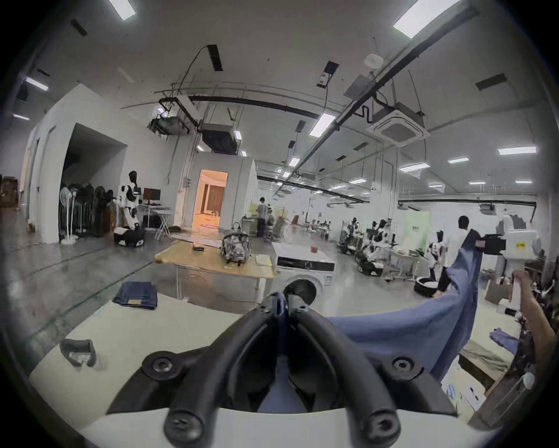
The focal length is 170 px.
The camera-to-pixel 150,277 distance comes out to 1.82m.
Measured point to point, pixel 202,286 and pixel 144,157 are 4.49m apart.
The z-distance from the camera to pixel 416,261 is 3.58m.
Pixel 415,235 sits 4.02m from the camera.
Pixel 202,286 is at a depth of 2.12m.
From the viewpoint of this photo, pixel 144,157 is 3.69m away.
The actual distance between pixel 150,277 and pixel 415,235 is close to 6.43m.
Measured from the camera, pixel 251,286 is 2.52m away.
